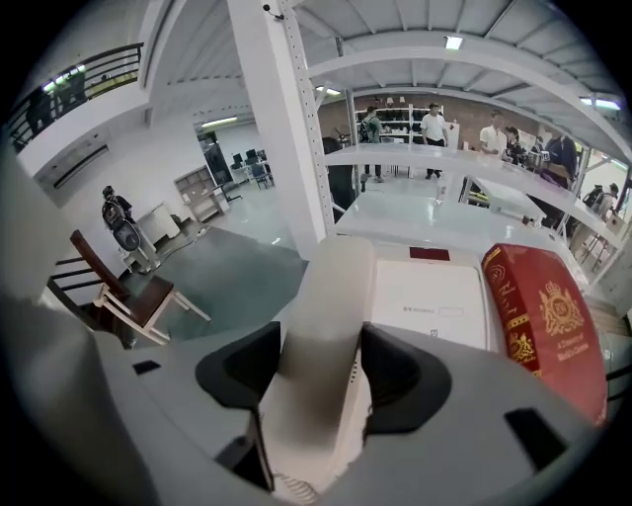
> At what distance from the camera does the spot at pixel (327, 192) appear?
about 808 mm
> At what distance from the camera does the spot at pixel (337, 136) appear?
about 4288 mm
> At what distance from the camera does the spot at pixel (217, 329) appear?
about 856 mm
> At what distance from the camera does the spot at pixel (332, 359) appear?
about 74 mm
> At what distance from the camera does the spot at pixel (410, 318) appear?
about 96 mm
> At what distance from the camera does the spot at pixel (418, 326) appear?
about 91 mm
